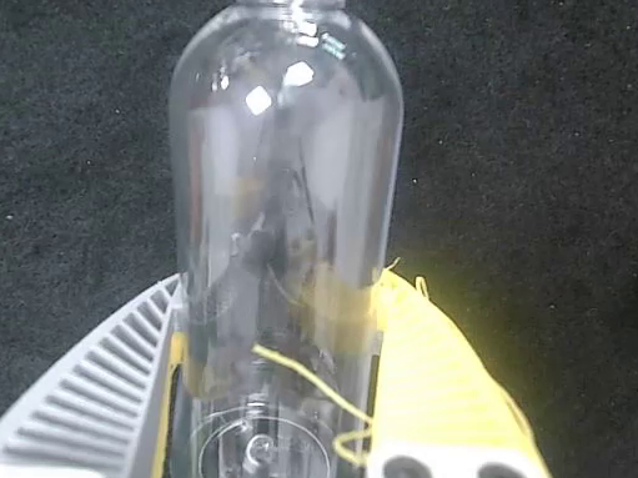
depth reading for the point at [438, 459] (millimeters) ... 83
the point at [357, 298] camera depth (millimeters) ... 113
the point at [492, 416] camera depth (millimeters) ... 93
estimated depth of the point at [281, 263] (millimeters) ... 106
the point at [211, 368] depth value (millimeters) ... 113
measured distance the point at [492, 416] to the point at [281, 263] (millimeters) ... 43
